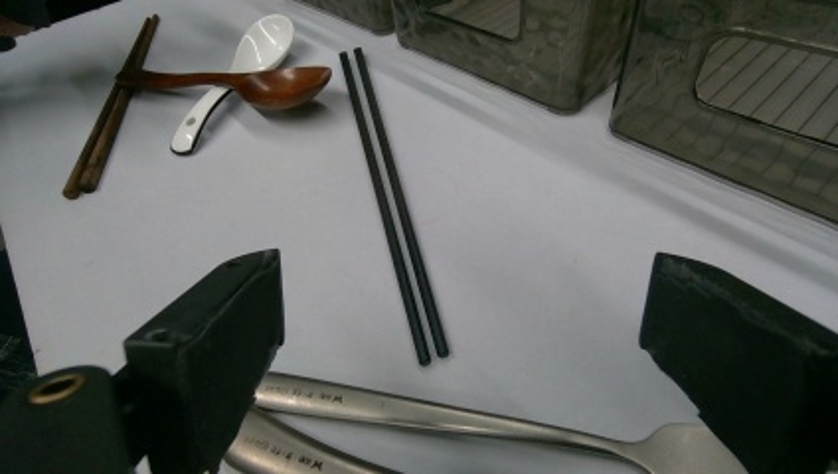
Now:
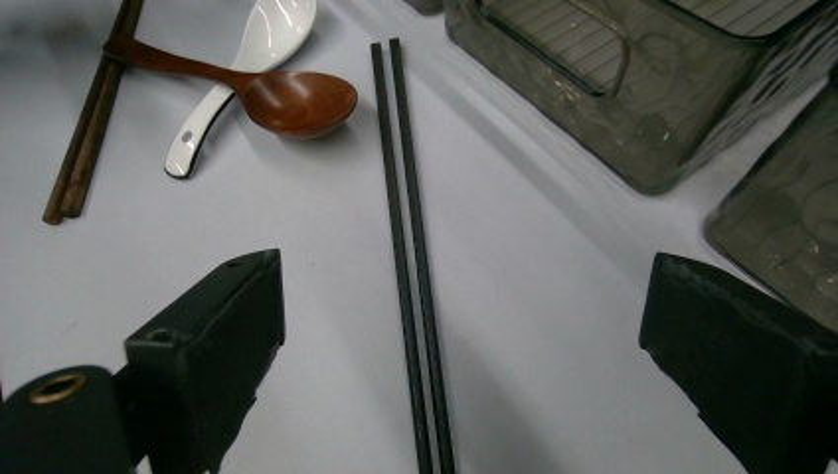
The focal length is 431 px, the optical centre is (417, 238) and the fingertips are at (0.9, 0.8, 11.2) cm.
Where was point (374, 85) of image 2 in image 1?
[344, 79]
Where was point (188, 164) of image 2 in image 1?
[191, 144]
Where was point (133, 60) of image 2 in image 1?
[141, 84]
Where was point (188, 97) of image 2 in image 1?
[189, 104]
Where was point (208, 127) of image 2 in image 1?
[208, 115]
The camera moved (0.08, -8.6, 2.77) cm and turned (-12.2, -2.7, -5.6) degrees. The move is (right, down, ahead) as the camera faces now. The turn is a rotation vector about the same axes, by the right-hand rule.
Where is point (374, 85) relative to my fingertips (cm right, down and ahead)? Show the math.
Same point in image 1: (344, 79)
Lens distortion: small
Without the rotation = (344, 79) rotated by (12.2, 2.7, 5.6) degrees = (380, -41)
Disparity in y = -41 - 85 = -126 px
Pixels from centre = -41 - 238 = -279 px
Depth = (focal length * move down - pixels from centre * move ahead) / disparity = (431 * (-8.6) - (-279) * 2.77) / (-126) = (-3706.6 - (-772.83)) / (-126) = -2933.77 / (-126) = 23.3 cm
Right of the camera = (x - centre x) * depth / focal length = (374 - 417) * 23.3 / 431 = -2.3 cm
Down from the camera = (y - centre y) * depth / focal length = (85 - 238) * 23.3 / 431 = -8.3 cm
From the fingertips = (right, down, depth) - fingertips = (-2.3, -8.3, 23.3) - (0.9, 0.8, 11.2) = (-3.2, -9.1, 12.1) cm
Is that point where the fingertips would close? no
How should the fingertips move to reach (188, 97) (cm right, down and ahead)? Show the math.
Same point in image 1: (189, 104)
Lens distortion: small
Without the rotation = (189, 104) rotated by (12.2, 2.7, 5.6) degrees = (213, -24)
Disparity in y = -24 - 97 = -121 px
Pixels from centre = -24 - 238 = -262 px
Depth = (focal length * move down - pixels from centre * move ahead) / disparity = (431 * (-8.6) - (-262) * 2.77) / (-121) = (-3706.6 - (-725.74)) / (-121) = -2980.86 / (-121) = 24.6 cm
Right of the camera ≈ -13.2 cm
Down from the camera ≈ -8.2 cm
From the fingertips = (right, down, depth) - fingertips = (-13.2, -8.2, 24.6) - (0.9, 0.8, 11.2) = (-14.1, -9.0, 13.4) cm
Is that point where the fingertips would close? no
